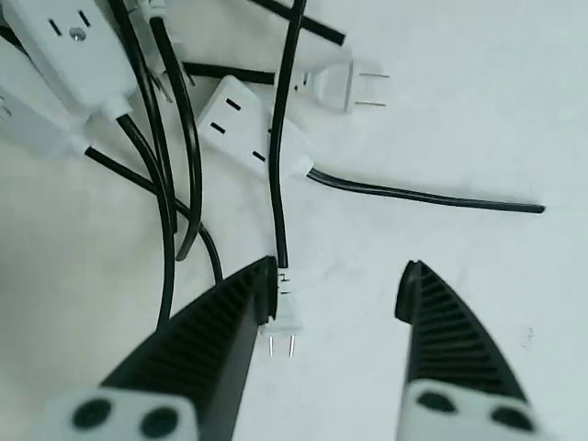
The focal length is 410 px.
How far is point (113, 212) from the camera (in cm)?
20.4
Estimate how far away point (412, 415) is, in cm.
7.3
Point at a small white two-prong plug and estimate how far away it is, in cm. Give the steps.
Position in the image: (342, 86)
Endpoints: (337, 62), (345, 112)
Size in pixels = sqrt((345 - 337)^2 + (112 - 62)^2) = 51 px
True size ≈ 2.3 cm
Depth = focal length * true size / size in pixels = 410 * 2.3 / 51 = 18.5 cm
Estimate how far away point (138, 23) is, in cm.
18.0
